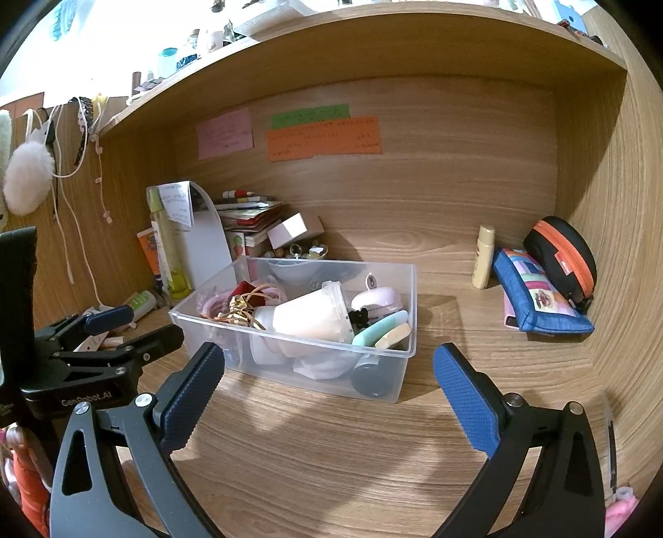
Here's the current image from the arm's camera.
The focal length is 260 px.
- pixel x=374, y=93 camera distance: 13 inches
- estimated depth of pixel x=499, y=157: 12 inches
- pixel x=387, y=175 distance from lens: 15 inches
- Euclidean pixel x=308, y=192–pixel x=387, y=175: 6 inches
